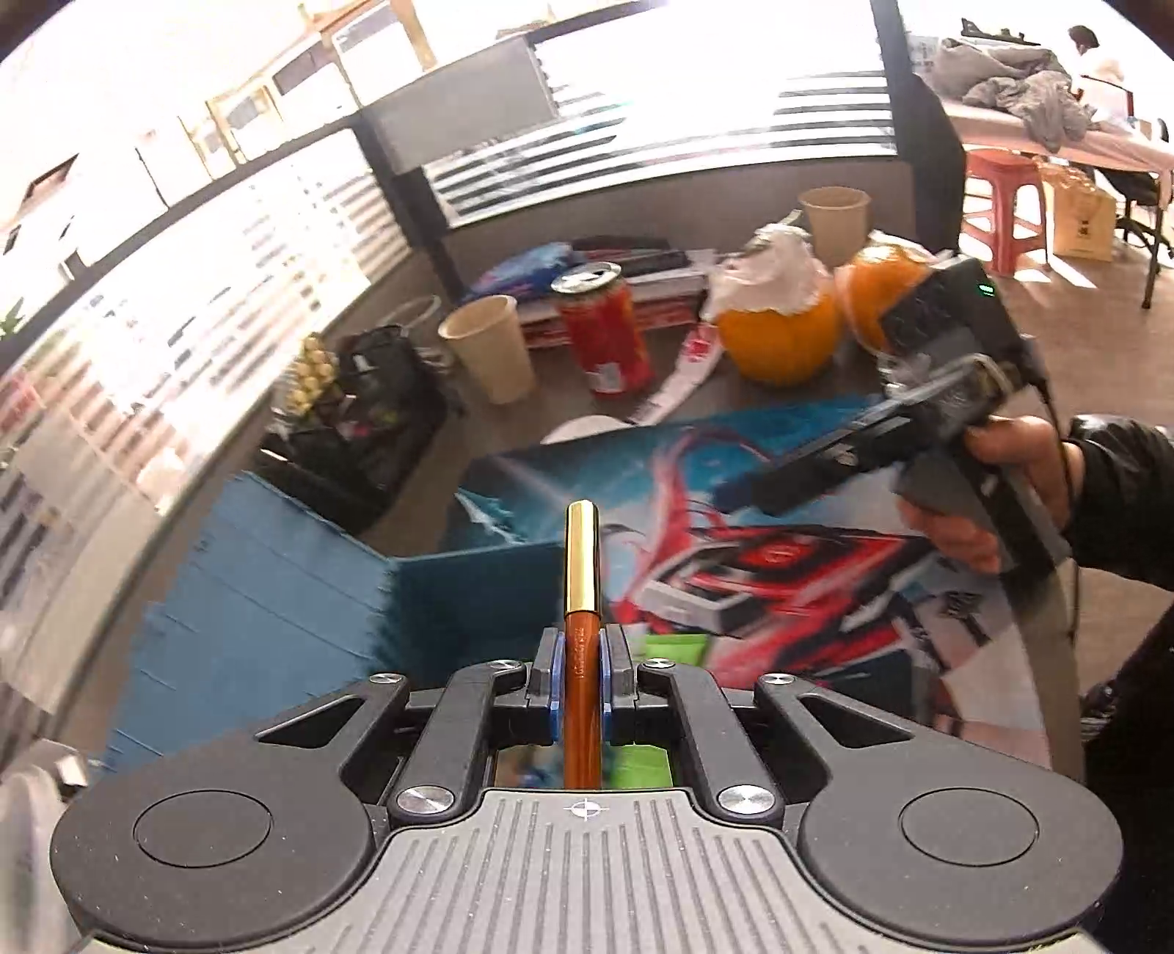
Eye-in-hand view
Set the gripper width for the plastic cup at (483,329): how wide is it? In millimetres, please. 64 mm.
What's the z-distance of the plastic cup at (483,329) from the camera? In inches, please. 18.4 in.
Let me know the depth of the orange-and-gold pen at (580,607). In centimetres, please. 12.8 cm.
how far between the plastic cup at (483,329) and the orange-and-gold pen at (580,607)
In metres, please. 0.397 m.
